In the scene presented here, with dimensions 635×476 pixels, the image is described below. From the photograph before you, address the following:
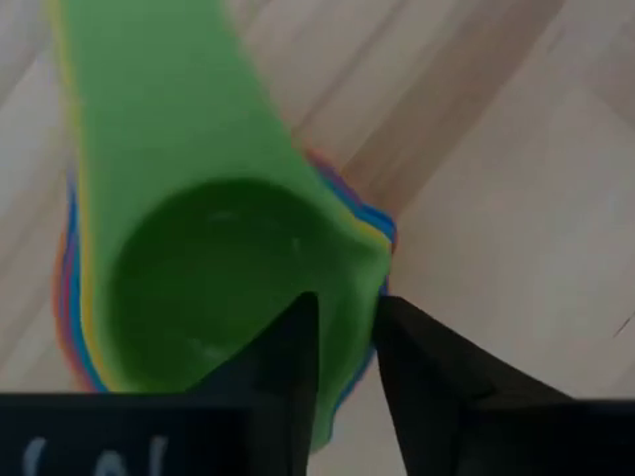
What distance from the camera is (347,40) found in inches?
6.29

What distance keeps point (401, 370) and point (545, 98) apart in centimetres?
13.1

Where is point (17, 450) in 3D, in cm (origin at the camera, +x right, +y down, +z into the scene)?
(-2.4, 1.7, 3.4)

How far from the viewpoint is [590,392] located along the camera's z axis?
6.77 inches

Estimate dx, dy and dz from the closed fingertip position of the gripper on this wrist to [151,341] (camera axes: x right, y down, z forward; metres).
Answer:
(-0.057, 0.010, 0.012)

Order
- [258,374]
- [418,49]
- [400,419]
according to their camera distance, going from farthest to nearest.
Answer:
[418,49] > [400,419] > [258,374]

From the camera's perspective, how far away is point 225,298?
0.13 meters

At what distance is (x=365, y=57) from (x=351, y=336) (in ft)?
0.34

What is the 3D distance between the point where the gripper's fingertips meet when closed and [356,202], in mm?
64

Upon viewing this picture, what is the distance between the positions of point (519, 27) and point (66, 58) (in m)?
0.17

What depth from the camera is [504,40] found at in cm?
16.0

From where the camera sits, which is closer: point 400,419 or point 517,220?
point 400,419

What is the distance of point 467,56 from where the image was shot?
0.16 m

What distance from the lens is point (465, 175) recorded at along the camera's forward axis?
0.539 feet

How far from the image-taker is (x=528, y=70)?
161 millimetres

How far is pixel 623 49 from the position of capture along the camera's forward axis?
16.0 cm

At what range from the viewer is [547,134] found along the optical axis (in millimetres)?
163

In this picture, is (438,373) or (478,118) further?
(478,118)

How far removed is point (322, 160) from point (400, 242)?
0.143ft

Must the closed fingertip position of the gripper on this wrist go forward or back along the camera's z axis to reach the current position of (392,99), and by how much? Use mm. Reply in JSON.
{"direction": "forward", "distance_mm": 52}

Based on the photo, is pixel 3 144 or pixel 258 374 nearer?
pixel 258 374

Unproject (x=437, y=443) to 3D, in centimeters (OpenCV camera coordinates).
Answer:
(1.9, 3.4, 6.9)

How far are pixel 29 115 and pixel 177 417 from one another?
0.17 metres

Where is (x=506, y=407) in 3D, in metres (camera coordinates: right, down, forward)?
(0.024, 0.021, 0.053)

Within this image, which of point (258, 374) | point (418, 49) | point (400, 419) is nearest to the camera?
point (258, 374)

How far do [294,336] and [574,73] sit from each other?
6.03 inches

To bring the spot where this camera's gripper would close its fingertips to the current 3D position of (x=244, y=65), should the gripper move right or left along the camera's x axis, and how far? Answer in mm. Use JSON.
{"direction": "left", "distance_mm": 37}
